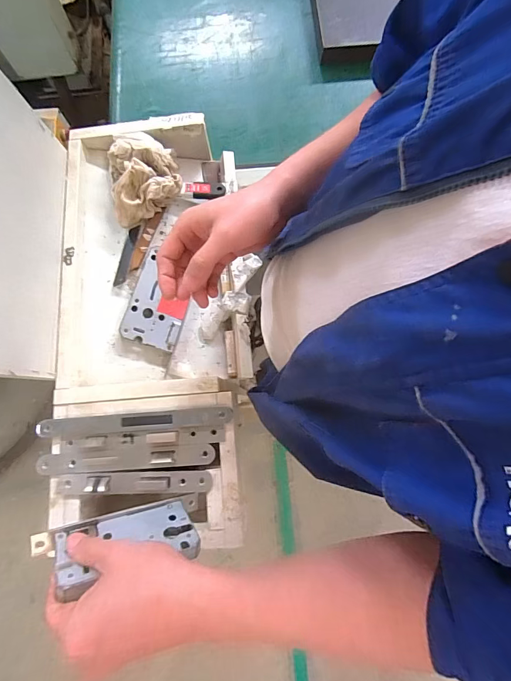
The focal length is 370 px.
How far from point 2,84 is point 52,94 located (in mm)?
1812

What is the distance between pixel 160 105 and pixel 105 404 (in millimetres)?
734

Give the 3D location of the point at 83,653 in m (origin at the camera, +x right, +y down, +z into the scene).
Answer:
(-0.127, 0.221, 0.287)

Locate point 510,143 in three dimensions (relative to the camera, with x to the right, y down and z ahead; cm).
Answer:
(12.4, -9.8, 18.1)

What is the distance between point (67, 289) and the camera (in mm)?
478

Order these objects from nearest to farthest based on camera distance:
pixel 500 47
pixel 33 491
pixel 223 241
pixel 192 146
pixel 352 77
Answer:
pixel 500 47 → pixel 223 241 → pixel 192 146 → pixel 352 77 → pixel 33 491

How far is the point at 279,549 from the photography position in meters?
1.549

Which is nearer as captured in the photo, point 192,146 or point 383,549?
point 383,549

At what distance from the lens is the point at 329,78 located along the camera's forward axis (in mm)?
818

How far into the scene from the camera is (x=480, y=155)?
0.190 metres

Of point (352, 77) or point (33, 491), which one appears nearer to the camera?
point (352, 77)

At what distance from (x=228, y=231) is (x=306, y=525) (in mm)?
1528

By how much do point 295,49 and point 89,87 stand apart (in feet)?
4.824

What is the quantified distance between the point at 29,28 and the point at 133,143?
1341 millimetres

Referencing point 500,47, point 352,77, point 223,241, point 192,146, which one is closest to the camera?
point 500,47

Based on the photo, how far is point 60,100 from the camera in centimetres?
172.1

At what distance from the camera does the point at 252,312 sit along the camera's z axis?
561mm

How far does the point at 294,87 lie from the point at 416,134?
78.6cm

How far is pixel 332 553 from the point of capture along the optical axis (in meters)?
0.350

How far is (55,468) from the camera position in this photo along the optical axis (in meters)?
0.434

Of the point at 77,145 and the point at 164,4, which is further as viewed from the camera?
the point at 164,4

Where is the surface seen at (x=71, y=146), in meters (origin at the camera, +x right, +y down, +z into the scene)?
(-0.277, -0.292, 0.504)

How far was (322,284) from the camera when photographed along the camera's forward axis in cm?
31.1
